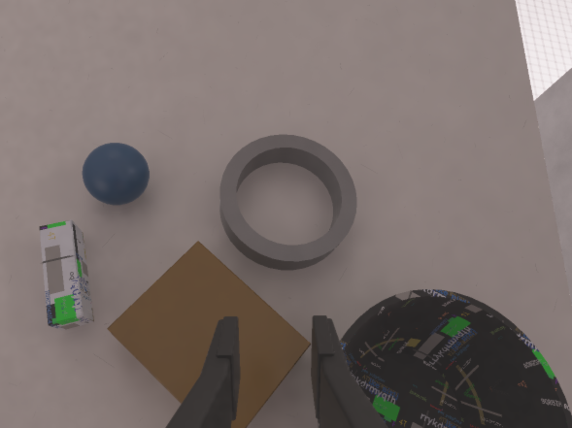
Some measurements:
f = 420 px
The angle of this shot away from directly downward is 23°.
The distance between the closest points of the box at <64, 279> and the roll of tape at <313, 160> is 9 centimeters.
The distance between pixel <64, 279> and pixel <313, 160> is 19 centimeters.
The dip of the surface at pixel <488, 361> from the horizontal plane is 64°.
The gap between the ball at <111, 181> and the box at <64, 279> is 2 centimeters.
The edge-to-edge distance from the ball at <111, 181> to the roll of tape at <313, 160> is 5 centimeters.
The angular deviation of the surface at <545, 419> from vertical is 16°.
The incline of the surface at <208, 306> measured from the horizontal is 0°.
